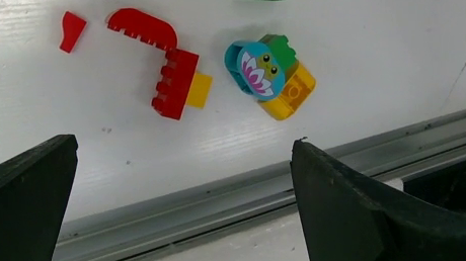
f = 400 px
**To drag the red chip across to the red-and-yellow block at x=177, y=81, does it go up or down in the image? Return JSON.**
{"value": "down"}

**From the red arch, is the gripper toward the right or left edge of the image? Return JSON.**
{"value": "right"}

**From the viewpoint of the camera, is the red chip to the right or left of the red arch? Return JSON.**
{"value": "left"}

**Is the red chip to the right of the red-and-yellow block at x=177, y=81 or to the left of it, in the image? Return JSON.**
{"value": "left"}

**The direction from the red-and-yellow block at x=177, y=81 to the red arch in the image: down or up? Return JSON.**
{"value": "up"}

